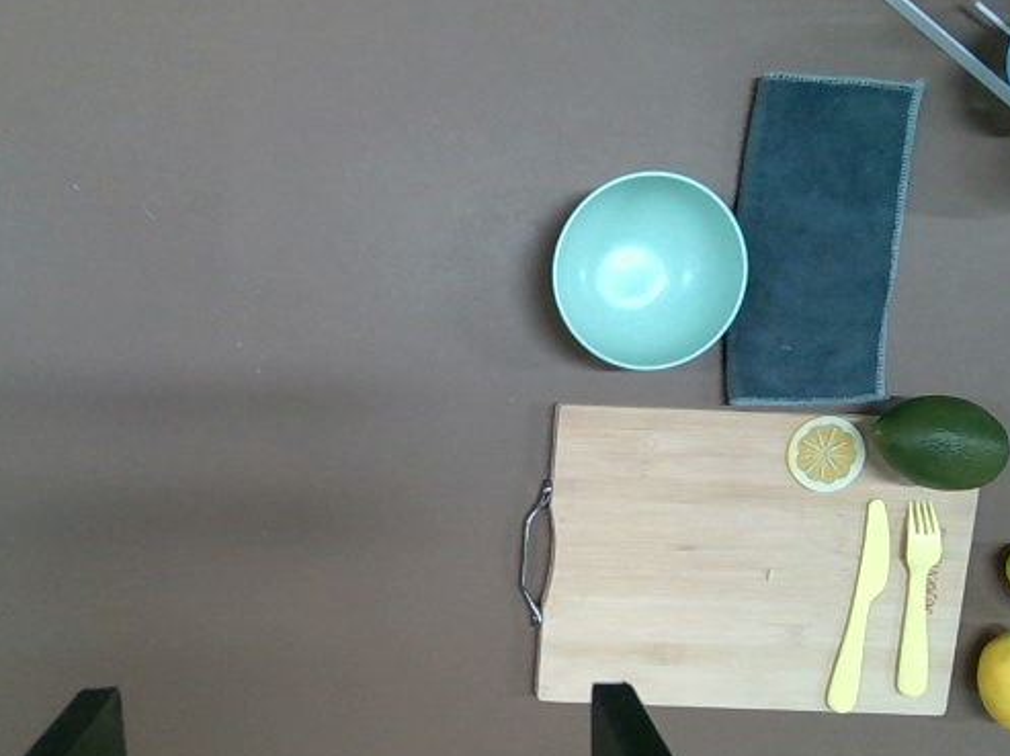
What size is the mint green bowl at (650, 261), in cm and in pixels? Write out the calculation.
True size ≈ 13.5 cm
Edges: (650, 173), (650, 369)
Size in the image = 369 - 173 = 196 px
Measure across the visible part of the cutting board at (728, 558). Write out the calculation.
True size ≈ 32.4 cm
Edges: (551, 552), (965, 567)
Size in the image = sqrt((965 - 551)^2 + (567 - 552)^2) = 414 px
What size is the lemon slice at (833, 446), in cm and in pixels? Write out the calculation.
True size ≈ 5.7 cm
Edges: (798, 481), (854, 426)
Size in the image = sqrt((854 - 798)^2 + (481 - 426)^2) = 78 px
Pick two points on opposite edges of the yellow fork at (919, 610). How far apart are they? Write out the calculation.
True size ≈ 15.6 cm
Edges: (915, 696), (925, 503)
Size in the image = sqrt((925 - 915)^2 + (696 - 503)^2) = 193 px
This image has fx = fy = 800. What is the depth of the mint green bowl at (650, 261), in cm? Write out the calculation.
Depth = focal length * true size / size in the image = 800 * 13.5 / 196 = 55.1 cm
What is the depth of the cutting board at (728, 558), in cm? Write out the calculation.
Depth = focal length * true size / size in the image = 800 * 32.4 / 414 = 62.6 cm
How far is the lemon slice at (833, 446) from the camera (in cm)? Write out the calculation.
Depth = focal length * true size / size in the image = 800 * 5.7 / 78 = 58.5 cm
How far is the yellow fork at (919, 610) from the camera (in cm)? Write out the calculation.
Depth = focal length * true size / size in the image = 800 * 15.6 / 193 = 64.7 cm
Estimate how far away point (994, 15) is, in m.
0.563
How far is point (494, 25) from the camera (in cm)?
56.3
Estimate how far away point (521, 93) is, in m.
0.569
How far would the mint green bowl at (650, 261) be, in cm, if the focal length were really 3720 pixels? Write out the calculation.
Depth = focal length * true size / size in the image = 3720 * 13.5 / 196 = 256.2 cm
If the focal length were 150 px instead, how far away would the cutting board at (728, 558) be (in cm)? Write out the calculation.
Depth = focal length * true size / size in the image = 150 * 32.4 / 414 = 11.7 cm
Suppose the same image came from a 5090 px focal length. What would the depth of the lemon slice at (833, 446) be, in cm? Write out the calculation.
Depth = focal length * true size / size in the image = 5090 * 5.7 / 78 = 372.0 cm
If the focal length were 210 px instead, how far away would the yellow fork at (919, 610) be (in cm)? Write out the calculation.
Depth = focal length * true size / size in the image = 210 * 15.6 / 193 = 17.0 cm
